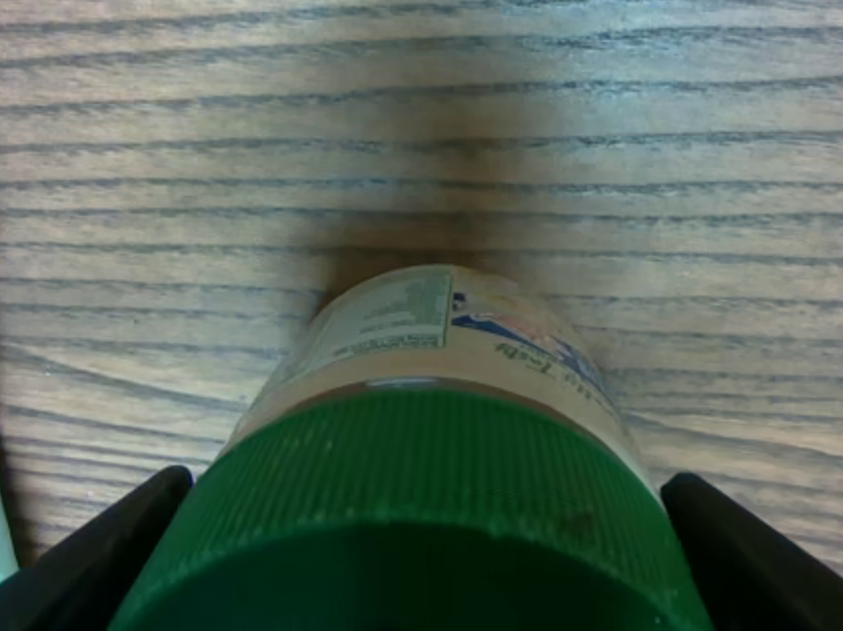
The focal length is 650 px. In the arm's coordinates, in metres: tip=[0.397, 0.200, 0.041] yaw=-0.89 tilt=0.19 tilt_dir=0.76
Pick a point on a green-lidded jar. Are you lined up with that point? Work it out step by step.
Green-lidded jar: pixel (424, 498)
Going straight down, the gripper lands at: (451, 377)
Gap right in the picture ≈ -0.001 m
Gap up in the picture ≈ 0.020 m, ignoring height (the point only appears below the landing spot because of the viewpoint)
Picture right, in the arm's axes = (cos(yaw), sin(yaw)) = (cos(-0.89), sin(-0.89)) = (0.629, -0.777)
Picture up, in the arm's axes = (-sin(yaw), cos(yaw)) = (0.777, 0.629)
Move = gap right * picture right + gap up * picture up = -0.001 * (0.629, -0.777) + 0.020 * (0.777, 0.629) = (0.015, 0.013) m
New position = tip + move = (0.397, 0.200) + (0.015, 0.013) = (0.412, 0.213) m
Distance to move = sqrt(0.015^2 + 0.013^2) = 0.01985 m
Lined up (within 0.02 m)? 0.01985 < 0.02, so yes
